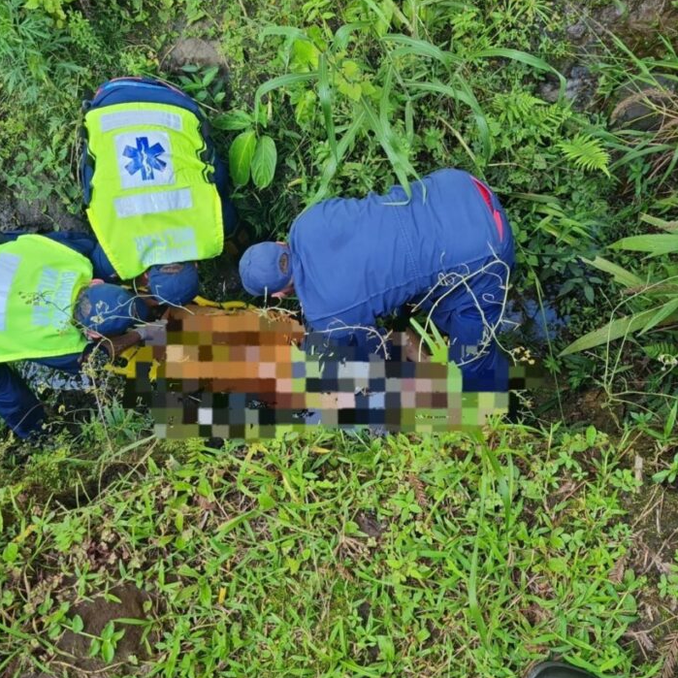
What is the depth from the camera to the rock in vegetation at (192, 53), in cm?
328.3
